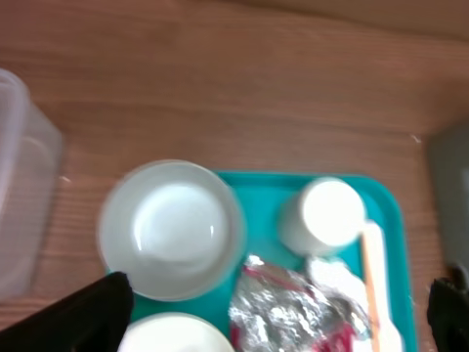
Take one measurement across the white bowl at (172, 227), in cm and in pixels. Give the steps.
Physical size ≈ 13.0 cm
Opposite edges: (122, 181), (222, 282)
Size in the image = √((222 - 122)² + (282 - 181)²) = 142 px
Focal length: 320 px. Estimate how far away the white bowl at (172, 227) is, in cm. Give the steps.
Distance from the camera = focal length × physical size / size in the image = 320 × 13.0 / 142 = 29.3 cm
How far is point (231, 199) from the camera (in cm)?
31.7
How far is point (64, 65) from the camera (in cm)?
35.8
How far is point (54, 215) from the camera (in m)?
0.312
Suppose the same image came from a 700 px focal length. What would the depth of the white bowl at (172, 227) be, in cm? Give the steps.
Distance from the camera = focal length × physical size / size in the image = 700 × 13.0 / 142 = 64.1 cm
